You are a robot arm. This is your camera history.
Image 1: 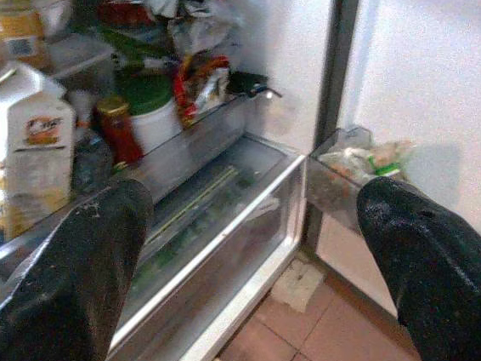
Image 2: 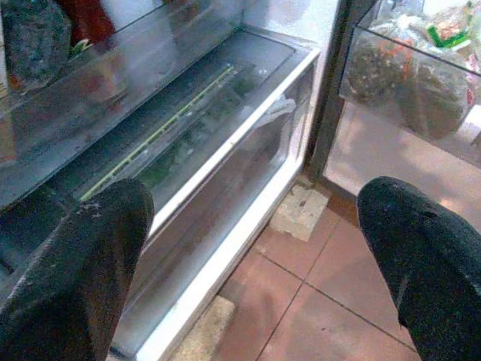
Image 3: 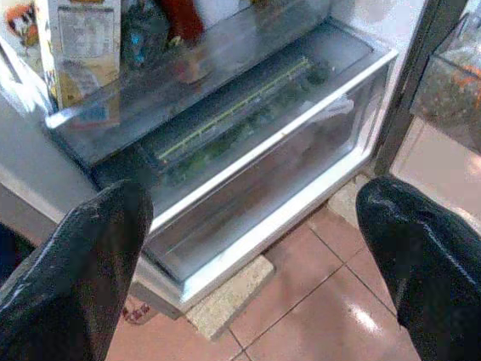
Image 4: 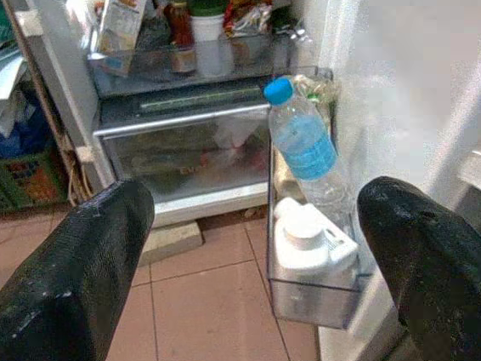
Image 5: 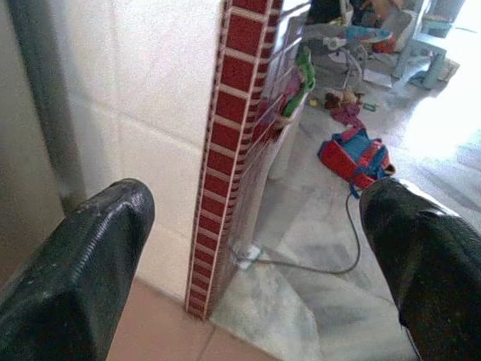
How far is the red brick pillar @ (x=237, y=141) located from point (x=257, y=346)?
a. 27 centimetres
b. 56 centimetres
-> b
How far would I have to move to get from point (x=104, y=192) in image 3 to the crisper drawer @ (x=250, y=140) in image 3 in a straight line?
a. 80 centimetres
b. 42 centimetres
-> b
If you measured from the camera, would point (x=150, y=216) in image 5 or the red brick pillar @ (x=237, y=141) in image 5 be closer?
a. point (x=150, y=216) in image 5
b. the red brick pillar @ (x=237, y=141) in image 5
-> a
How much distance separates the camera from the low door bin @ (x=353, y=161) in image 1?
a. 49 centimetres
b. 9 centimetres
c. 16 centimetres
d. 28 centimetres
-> a
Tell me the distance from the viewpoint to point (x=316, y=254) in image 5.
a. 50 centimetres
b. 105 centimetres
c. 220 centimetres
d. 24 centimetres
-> b
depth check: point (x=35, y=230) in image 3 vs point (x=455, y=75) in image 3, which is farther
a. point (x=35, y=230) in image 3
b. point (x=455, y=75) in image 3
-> b
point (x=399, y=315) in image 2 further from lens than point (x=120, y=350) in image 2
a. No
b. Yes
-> a
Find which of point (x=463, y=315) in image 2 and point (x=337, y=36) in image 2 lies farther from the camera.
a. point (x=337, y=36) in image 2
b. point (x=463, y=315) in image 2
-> a
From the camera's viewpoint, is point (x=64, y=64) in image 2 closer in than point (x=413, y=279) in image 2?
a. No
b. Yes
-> a
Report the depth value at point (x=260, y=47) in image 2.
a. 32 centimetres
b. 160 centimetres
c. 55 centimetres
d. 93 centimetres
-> c
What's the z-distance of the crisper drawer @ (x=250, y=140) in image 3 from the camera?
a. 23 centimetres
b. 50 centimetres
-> b
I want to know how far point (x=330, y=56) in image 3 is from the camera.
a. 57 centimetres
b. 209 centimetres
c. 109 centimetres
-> a
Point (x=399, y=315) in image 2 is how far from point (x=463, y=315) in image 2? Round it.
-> 2 centimetres.
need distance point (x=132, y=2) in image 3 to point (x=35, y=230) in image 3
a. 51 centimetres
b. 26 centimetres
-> b
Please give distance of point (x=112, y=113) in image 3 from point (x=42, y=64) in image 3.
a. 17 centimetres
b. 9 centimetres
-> b
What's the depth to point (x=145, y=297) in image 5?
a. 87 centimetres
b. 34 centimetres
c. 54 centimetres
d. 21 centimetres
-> a
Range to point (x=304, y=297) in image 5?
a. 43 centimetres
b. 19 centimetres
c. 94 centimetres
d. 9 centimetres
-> c
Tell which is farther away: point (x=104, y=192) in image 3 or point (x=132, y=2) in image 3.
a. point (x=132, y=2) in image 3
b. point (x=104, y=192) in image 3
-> a
